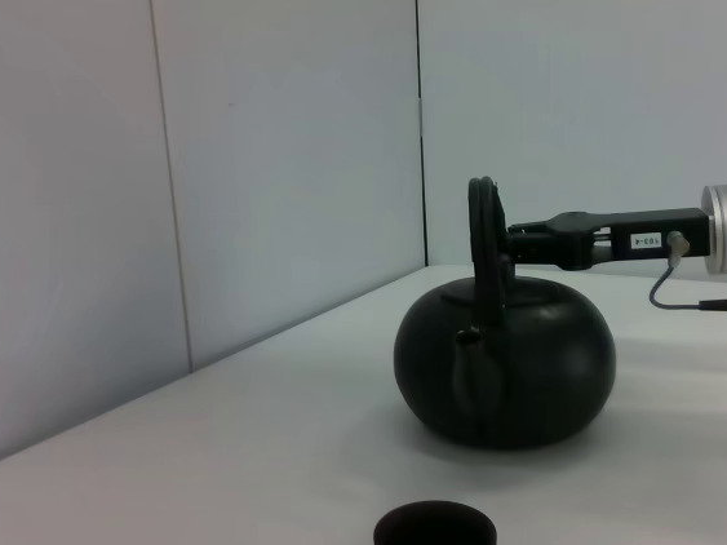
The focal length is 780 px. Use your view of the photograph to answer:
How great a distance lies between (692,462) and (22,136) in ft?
1.480

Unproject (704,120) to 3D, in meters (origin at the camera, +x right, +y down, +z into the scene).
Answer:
(0.344, -0.154, 0.800)

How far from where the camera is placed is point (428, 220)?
0.973 m

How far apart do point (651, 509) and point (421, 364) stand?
0.141 meters

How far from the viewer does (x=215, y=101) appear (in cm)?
65.2

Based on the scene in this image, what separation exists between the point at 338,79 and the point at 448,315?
0.410 metres

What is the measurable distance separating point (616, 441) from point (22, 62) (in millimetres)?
437

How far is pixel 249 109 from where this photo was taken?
2.257 feet

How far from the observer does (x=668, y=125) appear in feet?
2.682

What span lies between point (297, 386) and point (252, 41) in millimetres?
304

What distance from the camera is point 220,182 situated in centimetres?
66.5

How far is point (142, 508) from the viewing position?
431 mm

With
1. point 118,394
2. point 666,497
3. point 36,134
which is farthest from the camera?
point 118,394

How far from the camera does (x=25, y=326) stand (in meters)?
0.527

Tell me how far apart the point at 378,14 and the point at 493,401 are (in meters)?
0.552

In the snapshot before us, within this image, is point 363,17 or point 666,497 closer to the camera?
point 666,497

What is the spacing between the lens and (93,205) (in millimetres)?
562

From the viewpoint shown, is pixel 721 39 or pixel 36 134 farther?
pixel 721 39

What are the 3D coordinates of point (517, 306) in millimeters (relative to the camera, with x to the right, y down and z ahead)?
(87, 19, 448)

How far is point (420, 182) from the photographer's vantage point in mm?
954

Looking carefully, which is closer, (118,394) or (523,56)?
(118,394)

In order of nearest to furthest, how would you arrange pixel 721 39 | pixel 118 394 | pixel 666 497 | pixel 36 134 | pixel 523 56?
pixel 666 497 → pixel 36 134 → pixel 118 394 → pixel 721 39 → pixel 523 56

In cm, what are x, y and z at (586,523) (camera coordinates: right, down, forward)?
(10.8, 12.2, 38.6)
